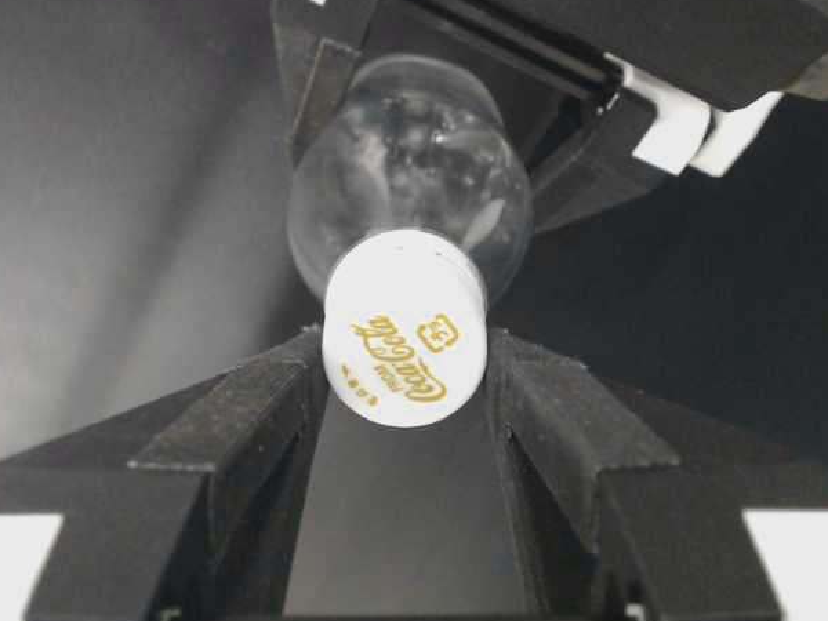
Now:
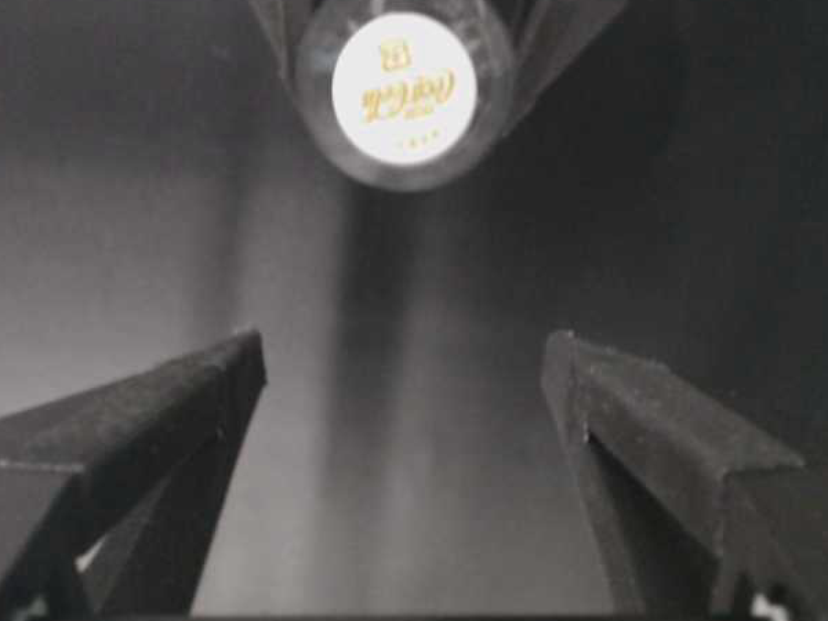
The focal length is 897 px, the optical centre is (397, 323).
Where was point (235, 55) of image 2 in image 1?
[221, 54]
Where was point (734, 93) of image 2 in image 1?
[722, 270]
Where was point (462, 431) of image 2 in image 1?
[339, 497]
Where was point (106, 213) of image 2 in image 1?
[28, 170]
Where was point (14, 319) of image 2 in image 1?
out of view
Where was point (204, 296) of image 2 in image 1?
[112, 288]
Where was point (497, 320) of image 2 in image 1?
hidden
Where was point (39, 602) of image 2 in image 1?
on the gripper
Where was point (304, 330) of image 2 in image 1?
[208, 355]
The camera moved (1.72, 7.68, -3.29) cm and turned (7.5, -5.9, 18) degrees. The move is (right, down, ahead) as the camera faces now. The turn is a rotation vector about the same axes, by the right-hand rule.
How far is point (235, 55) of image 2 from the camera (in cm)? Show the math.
Match in image 1: (221, 54)
Lens distortion: small
Without the rotation = (221, 54) rotated by (-7.5, 5.9, -18) degrees = (264, 230)
Shift in y = 230 − 55 = 175 px
Pixels from centre = 230 − 323 = -93 px
Depth = (focal length × move down − pixels from centre × move ahead) / shift = (897 × 7.68 − (-93) × (-3.29)) / 175 = (6888.96 − 305.97) / 175 = 6582.99 / 175 = 37.6 cm
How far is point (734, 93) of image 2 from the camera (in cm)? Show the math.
Match in image 1: (722, 270)
Lens distortion: small
Without the rotation = (722, 270) rotated by (-7.5, 5.9, -18) degrees = (811, 270)
Shift in y = 270 − 93 = 177 px
Pixels from centre = 270 − 323 = -53 px
Depth = (focal length × move down − pixels from centre × move ahead) / shift = (897 × 7.68 − (-53) × (-3.29)) / 177 = (6888.96 − 174.37) / 177 = 6714.59 / 177 = 37.9 cm
